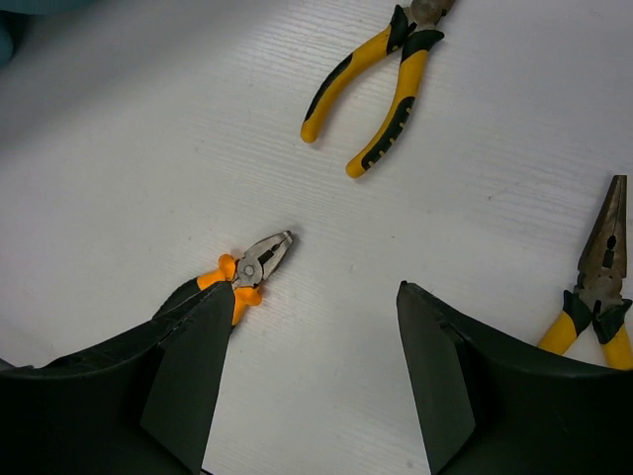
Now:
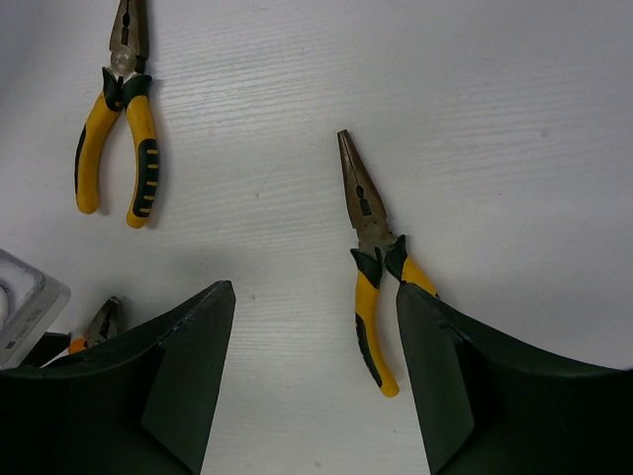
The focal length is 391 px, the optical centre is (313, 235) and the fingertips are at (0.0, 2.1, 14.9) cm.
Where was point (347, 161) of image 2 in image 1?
[612, 207]
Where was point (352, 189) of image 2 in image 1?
[604, 236]
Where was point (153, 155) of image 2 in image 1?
[407, 115]
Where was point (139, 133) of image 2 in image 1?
[408, 88]
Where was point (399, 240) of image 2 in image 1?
[625, 304]
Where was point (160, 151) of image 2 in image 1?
[411, 112]
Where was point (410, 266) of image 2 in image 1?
[624, 333]
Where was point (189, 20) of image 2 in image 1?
out of view
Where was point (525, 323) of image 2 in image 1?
out of view
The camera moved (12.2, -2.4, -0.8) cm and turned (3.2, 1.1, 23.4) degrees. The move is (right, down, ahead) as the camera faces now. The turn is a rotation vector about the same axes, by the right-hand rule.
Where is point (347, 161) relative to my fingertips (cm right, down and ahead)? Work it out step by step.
Same point in image 1: (612, 207)
Lens distortion: small
Without the rotation = (612, 207) rotated by (-3.2, -1.1, -23.4) degrees = (567, 116)
Shift in x = 567 − 347 = 220 px
Pixels from centre = 567 − 313 = 254 px
Depth = (focal length × move right − pixels from centre × move ahead) / shift = (391 × 12.2 − 254 × (-0.8)) / 220 = (4770.2 − (-203.2)) / 220 = 4973.4 / 220 = 22.6 cm
Right of the camera = (x − centre x) × depth / focal length = (347 − 313) × 22.6 / 391 = 2.0 cm
Down from the camera = (y − centre y) × depth / focal length = (161 − 235) × 22.6 / 391 = -4.3 cm
From the fingertips = (right, down, depth) − fingertips = (2.0, -4.3, 22.6) − (0.0, 2.1, 14.9) = (2.0, -6.4, 7.7) cm
Is that point where the fingertips would close? no
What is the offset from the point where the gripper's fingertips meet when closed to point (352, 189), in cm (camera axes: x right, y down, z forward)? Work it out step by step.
Same point in image 1: (604, 236)
Lens distortion: small
Without the rotation = (604, 236) rotated by (-3.2, -1.1, -23.4) degrees = (572, 145)
Shift in x = 572 − 352 = 220 px
Pixels from centre = 572 − 313 = 259 px
Depth = (focal length × move right − pixels from centre × move ahead) / shift = (391 × 12.2 − 259 × (-0.8)) / 220 = (4770.2 − (-207.2)) / 220 = 4977.4 / 220 = 22.6 cm
Right of the camera = (x − centre x) × depth / focal length = (352 − 313) × 22.6 / 391 = 2.3 cm
Down from the camera = (y − centre y) × depth / focal length = (189 − 235) × 22.6 / 391 = -2.7 cm
From the fingertips = (right, down, depth) − fingertips = (2.3, -2.7, 22.6) − (0.0, 2.1, 14.9) = (2.3, -4.8, 7.7) cm
Is that point where the fingertips would close? no
